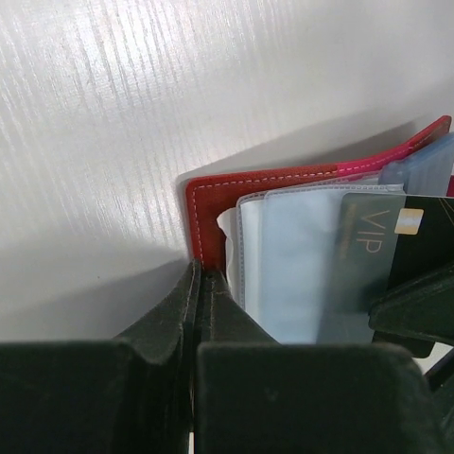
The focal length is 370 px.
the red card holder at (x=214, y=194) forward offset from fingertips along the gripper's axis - 0.019m
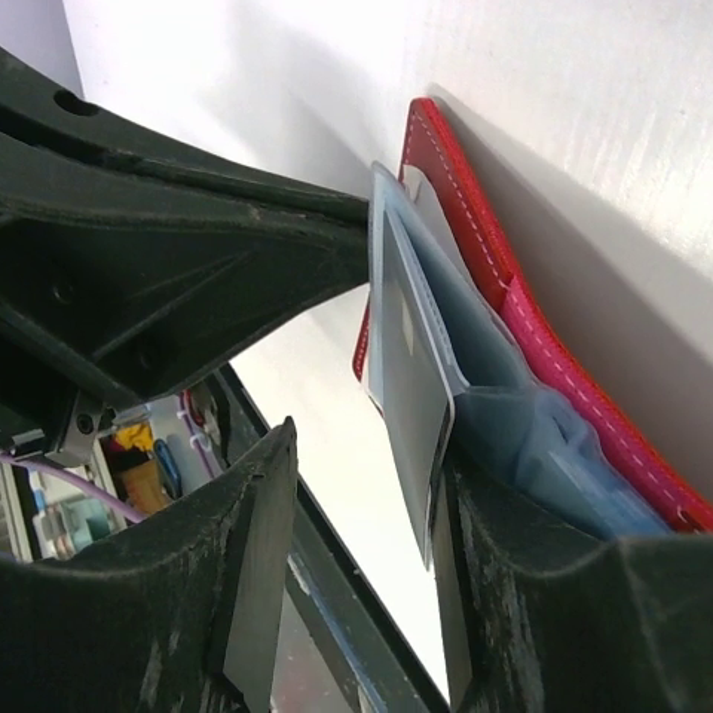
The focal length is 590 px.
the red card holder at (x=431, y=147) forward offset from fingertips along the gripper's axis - 0.036m
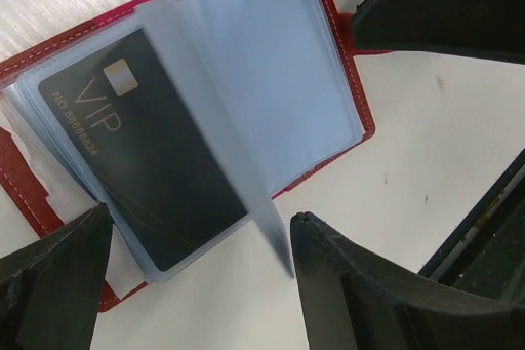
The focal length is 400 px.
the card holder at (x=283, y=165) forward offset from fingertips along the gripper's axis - 0.036m
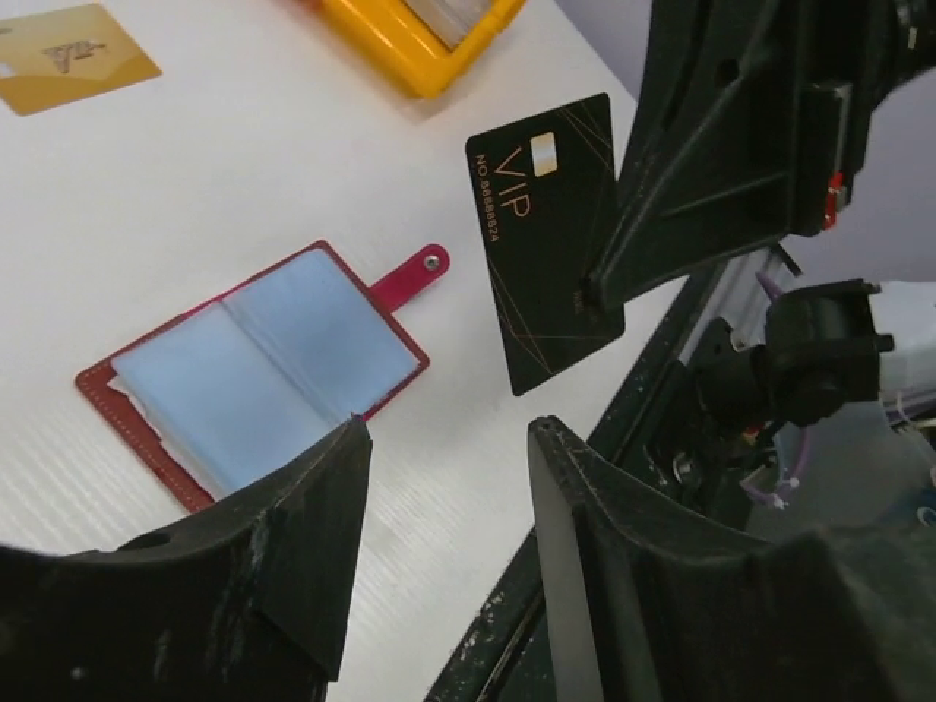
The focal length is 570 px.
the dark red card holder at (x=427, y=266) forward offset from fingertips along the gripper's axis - 0.197m
